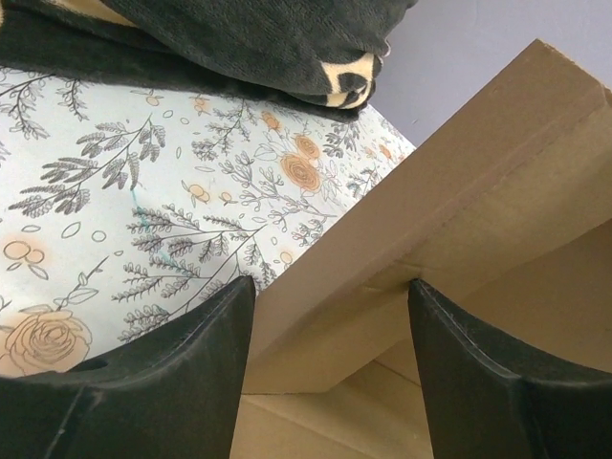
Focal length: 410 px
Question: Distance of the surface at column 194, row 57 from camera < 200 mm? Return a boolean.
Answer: false

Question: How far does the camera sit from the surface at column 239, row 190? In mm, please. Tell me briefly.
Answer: Somewhere near 281 mm.

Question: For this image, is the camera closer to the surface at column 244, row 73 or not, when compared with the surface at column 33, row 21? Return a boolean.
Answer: false

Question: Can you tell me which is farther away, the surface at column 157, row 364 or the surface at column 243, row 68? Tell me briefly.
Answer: The surface at column 243, row 68 is further.

